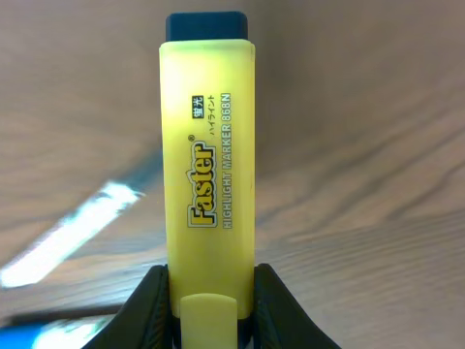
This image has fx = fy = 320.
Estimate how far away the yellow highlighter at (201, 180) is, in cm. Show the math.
Actual size ≈ 2.2 cm
Opposite edges: (165, 180), (254, 180)
Size in pixels = 254 − 165 = 89 px
Distance from the camera = focal length × actual size ÷ size in pixels = 320 × 2.2 ÷ 89 = 7.9 cm
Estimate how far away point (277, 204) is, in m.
0.220
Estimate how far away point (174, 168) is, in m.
0.078
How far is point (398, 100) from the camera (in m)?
0.223
